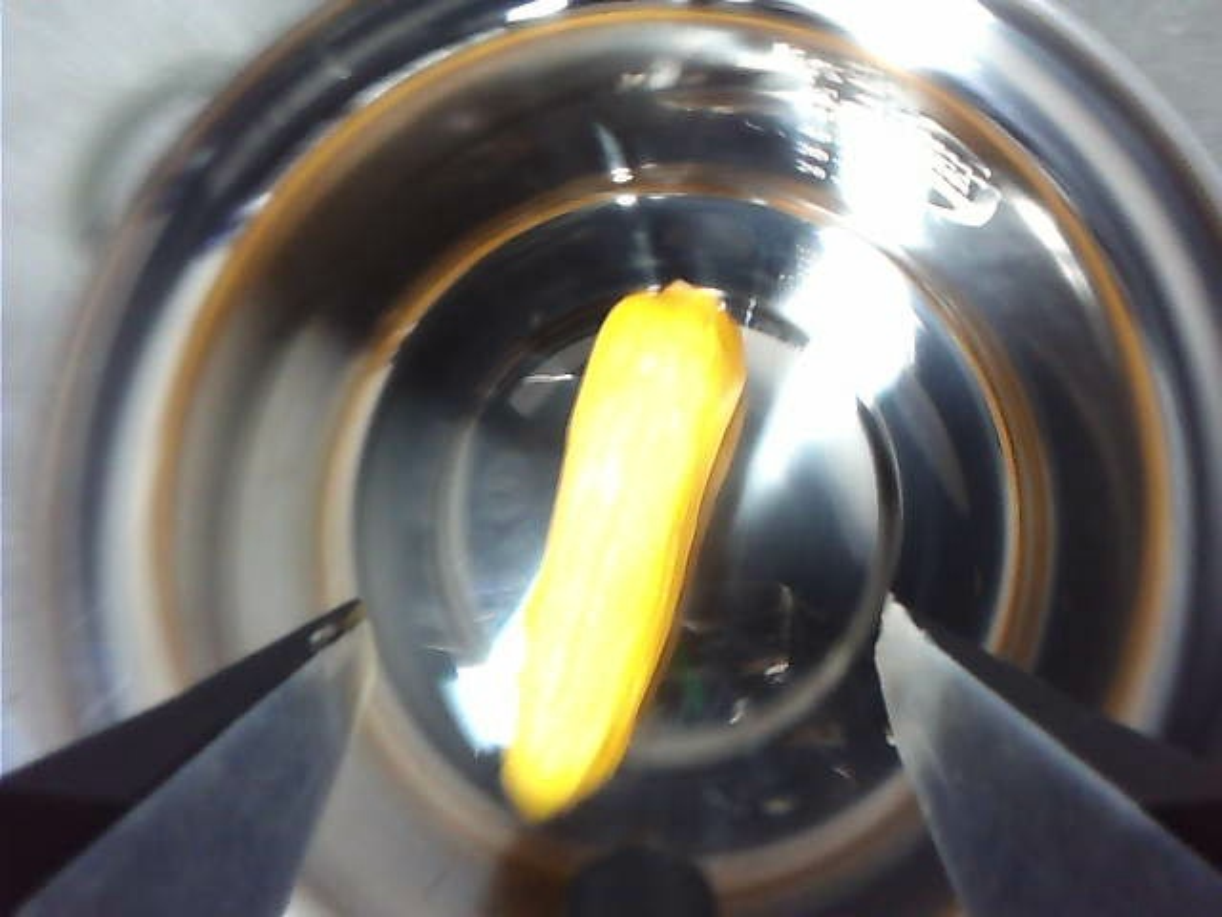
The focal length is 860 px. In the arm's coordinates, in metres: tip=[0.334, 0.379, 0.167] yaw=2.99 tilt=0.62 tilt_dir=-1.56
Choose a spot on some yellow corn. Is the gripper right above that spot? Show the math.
Yellow corn: pixel (621, 545)
Spot straight below the gripper: (655, 636)
Gap right in the picture ~ -0.008 m
Gap up in the picture ~ 0.020 m
Picture right, in the arm's axes = (cos(yaw), sin(yaw)) = (cos(2.99), sin(2.99)) = (-0.989, 0.151)
Picture up, in the arm's axes = (-sin(yaw), cos(yaw)) = (-0.151, -0.989)
Move = gap right * picture right + gap up * picture up = -0.008 * (-0.989, 0.151) + 0.020 * (-0.151, -0.989) = (0.005, -0.021) m
Goal = tip + move = (0.334, 0.379) + (0.005, -0.021) = (0.339, 0.358) m
Length of the move = sqrt(0.005**2 + (-0.021)**2) = 0.022 m
Lined up (within 0.02 m)? 0.022 >= 0.02, so no
